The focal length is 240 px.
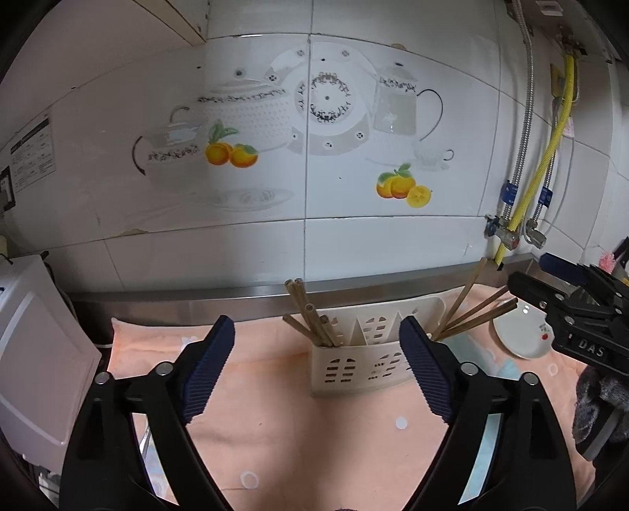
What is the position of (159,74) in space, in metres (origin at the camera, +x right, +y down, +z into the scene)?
(-0.189, -0.217, 0.183)

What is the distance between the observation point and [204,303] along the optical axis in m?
0.34

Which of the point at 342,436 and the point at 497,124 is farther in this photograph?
the point at 497,124

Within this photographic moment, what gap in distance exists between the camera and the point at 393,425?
28.3 centimetres

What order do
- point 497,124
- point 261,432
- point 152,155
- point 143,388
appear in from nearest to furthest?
point 143,388 < point 152,155 < point 261,432 < point 497,124

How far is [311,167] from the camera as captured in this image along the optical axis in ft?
0.97

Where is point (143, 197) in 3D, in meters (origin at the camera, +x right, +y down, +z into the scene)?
(-0.237, -0.078, 0.263)

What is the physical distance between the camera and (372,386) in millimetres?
323

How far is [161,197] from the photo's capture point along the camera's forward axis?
0.27 m

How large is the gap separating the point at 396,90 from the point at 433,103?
6.4 centimetres

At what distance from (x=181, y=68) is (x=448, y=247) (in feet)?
1.68

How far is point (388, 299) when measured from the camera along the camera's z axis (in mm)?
414

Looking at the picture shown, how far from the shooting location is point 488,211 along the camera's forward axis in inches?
15.30

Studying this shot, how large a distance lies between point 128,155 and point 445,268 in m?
0.57

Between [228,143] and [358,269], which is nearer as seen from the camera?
[228,143]

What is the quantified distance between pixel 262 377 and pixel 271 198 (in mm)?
278

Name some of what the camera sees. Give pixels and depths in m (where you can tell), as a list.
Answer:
- white appliance (35, 350)
- cream slotted utensil holder (364, 350): 0.259 m
- steel ledge (236, 301): 0.354 m

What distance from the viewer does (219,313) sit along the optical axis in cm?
35.9
